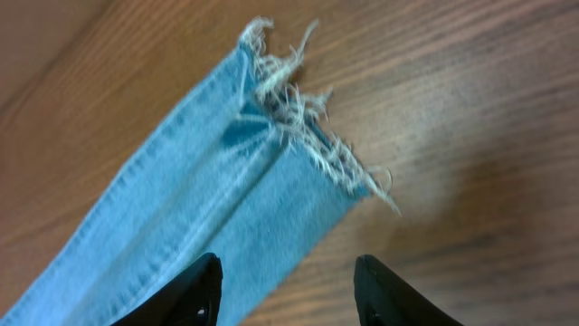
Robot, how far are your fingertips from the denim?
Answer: 10.8 cm
